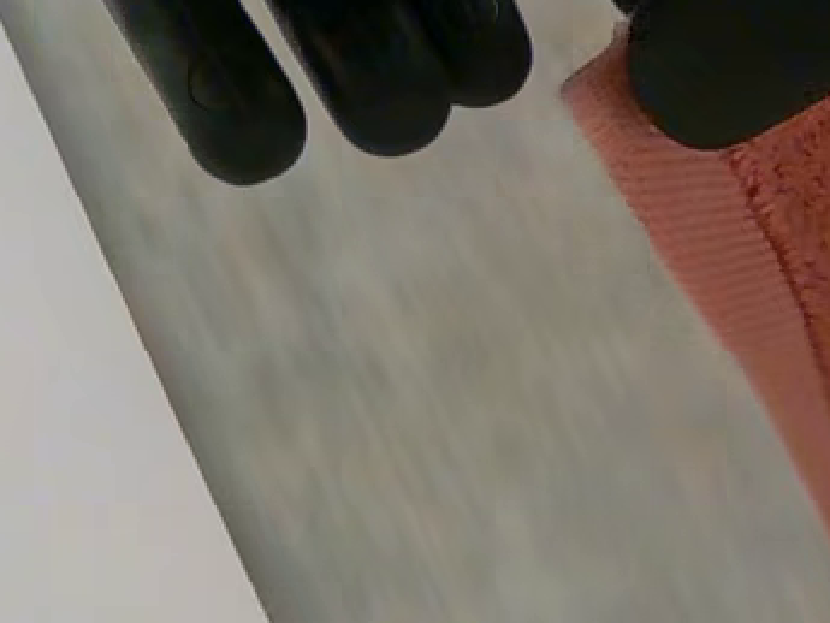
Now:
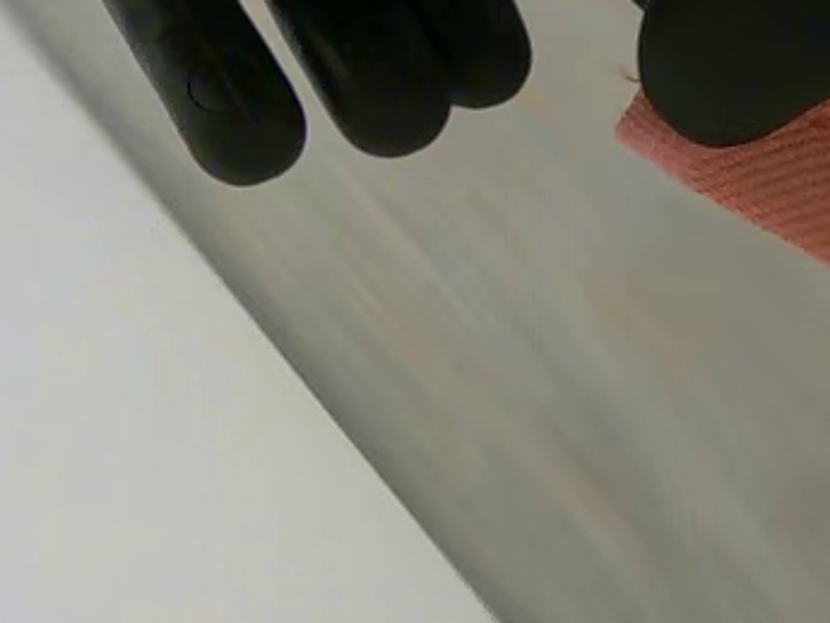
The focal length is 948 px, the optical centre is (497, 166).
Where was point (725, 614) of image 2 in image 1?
[381, 478]
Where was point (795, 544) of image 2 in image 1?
[462, 432]
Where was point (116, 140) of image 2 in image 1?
out of view
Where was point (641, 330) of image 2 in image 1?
[387, 203]
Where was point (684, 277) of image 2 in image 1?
[441, 167]
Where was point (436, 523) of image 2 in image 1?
[147, 326]
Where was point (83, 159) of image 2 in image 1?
out of view
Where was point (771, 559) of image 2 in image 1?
[437, 439]
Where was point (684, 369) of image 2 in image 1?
[415, 249]
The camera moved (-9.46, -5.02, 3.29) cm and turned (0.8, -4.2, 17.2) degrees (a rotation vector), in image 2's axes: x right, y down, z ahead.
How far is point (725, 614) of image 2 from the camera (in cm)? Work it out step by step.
Same point in image 1: (381, 478)
Lens distortion: small
Corrected for the turn = (381, 478) rotated by (-0.8, 4.2, -17.2) degrees = (549, 502)
Shift in x = 549 - 725 = -176 px
Pixels from centre = 549 - 497 = 52 px
Depth = (focal length · move right - pixels from centre · move ahead) / shift = (948 · (-9.46) - 52 · 3.29) / (-176) = (-8968.08 - 171.08) / (-176) = -9139.16 / (-176) = 51.9 cm
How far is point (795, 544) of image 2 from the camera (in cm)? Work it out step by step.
Same point in image 1: (462, 432)
Lens distortion: small
Corrected for the turn = (462, 432) rotated by (-0.8, 4.2, -17.2) degrees = (613, 435)
Shift in x = 613 - 795 = -182 px
Pixels from centre = 613 - 497 = 116 px
Depth = (focal length · move right - pixels from centre · move ahead) / shift = (948 · (-9.46) - 116 · 3.29) / (-182) = (-8968.08 - 381.64) / (-182) = -9349.72 / (-182) = 51.4 cm
